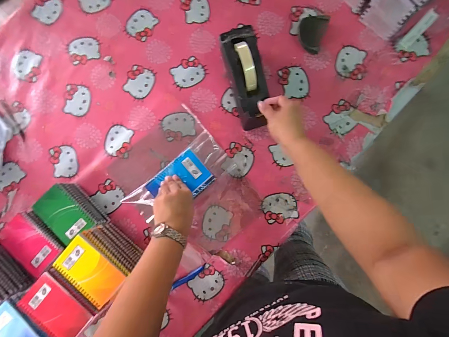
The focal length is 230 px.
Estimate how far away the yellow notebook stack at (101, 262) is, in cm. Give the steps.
Edges: (123, 233), (71, 294)
Real span ≈ 18.0 cm
Apparent span = √((123 − 71)² + (294 − 233)²) = 80 px
Distance from the camera = focal length × real span / apparent span = 230 × 18.0 / 80 = 51.8 cm
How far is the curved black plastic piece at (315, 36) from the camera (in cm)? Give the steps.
Edges: (322, 14), (308, 53)
Real span ≈ 9.9 cm
Apparent span = √((322 − 308)² + (53 − 14)²) = 41 px
Distance from the camera = focal length × real span / apparent span = 230 × 9.9 / 41 = 55.5 cm
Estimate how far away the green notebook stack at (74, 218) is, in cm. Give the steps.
Edges: (52, 186), (92, 227)
Real span ≈ 13.6 cm
Apparent span = √((92 − 52)² + (227 − 186)²) = 57 px
Distance from the camera = focal length × real span / apparent span = 230 × 13.6 / 57 = 54.9 cm
